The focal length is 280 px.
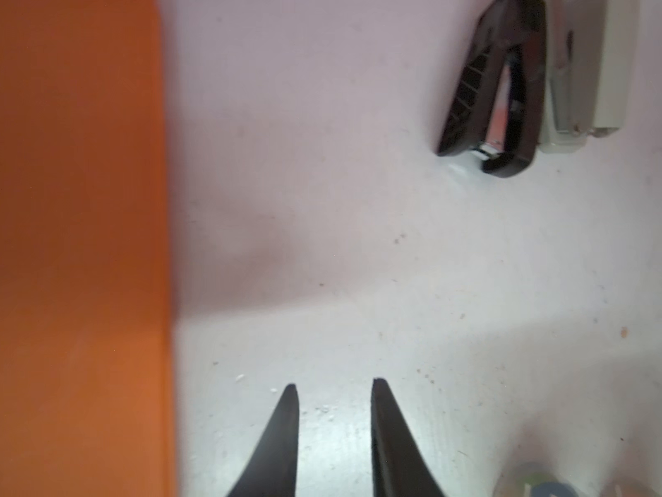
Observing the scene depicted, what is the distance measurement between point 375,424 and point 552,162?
0.220 m

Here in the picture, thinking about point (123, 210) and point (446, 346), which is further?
point (446, 346)

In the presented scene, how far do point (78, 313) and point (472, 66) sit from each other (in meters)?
0.264

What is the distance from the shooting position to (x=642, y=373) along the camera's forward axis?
0.705 feet

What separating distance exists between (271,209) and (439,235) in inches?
4.26

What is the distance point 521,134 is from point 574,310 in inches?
4.98

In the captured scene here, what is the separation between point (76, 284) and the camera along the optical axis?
137mm

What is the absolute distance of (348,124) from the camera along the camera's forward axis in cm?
17.2

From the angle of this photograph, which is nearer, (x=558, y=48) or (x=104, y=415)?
(x=104, y=415)

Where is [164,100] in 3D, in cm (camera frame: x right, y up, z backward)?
(-9.1, 7.6, -14.9)

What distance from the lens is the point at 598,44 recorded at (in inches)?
6.57

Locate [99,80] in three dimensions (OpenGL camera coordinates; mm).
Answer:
(-122, 83, -142)

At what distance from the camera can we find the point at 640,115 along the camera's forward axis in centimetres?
22.4

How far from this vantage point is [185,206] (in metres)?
0.150

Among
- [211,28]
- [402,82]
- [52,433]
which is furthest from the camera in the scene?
[402,82]

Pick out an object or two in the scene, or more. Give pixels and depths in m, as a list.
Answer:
- orange tray (44, 258): 0.135 m

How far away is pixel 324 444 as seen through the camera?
0.536ft

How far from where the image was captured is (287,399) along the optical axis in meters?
0.087
